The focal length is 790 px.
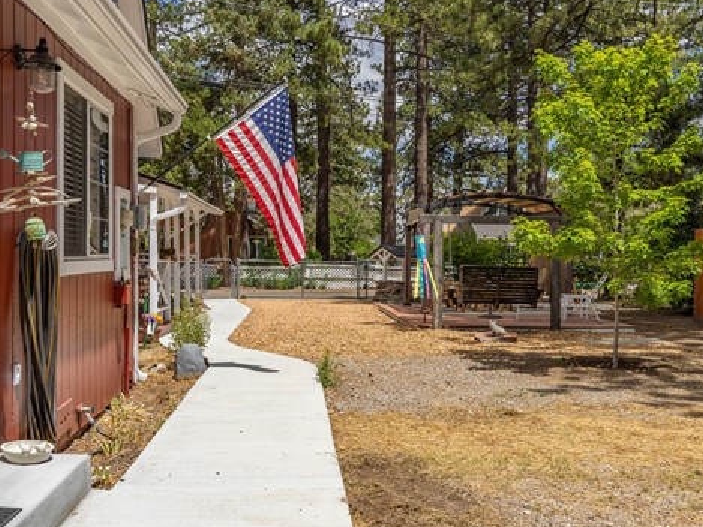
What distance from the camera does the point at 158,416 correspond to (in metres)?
6.63

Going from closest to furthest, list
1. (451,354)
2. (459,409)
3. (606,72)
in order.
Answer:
(459,409) → (606,72) → (451,354)

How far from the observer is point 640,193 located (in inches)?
354

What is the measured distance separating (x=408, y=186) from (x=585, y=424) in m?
41.0

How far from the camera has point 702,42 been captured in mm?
26108

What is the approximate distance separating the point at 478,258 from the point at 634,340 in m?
9.85

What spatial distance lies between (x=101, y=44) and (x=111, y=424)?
2800 millimetres

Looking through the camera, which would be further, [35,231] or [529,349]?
[529,349]

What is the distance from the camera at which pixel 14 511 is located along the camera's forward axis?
3.33 m

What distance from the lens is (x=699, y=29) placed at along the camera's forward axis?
25504mm

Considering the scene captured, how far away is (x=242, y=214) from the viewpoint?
125 feet

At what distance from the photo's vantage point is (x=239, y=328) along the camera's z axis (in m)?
14.0

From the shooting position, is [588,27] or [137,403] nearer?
[137,403]

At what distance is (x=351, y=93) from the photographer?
106 ft

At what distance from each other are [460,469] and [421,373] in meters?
4.19

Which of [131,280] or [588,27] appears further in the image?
[588,27]

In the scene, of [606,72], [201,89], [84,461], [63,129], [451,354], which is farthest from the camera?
[201,89]

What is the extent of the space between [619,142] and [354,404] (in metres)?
4.50

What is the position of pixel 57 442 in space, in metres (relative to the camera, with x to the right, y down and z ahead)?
(-1.90, 1.16, 5.22)

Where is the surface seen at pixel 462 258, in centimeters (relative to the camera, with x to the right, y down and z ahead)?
(318, -15, 2245)

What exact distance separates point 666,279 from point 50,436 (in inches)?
285

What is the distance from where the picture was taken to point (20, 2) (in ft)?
14.9

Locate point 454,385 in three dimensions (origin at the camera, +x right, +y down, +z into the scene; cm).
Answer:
(112, 132, 849)
